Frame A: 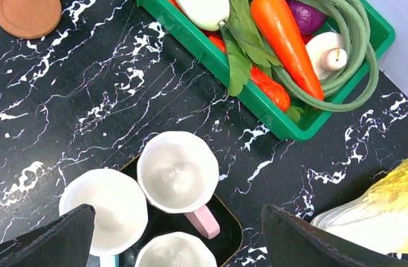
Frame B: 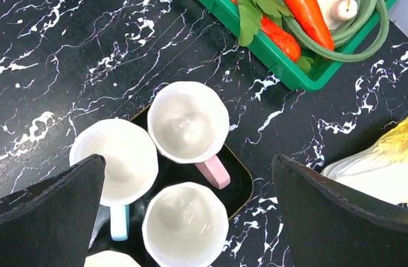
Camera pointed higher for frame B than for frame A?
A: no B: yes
A: no

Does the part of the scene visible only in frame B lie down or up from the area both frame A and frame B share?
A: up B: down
B: down

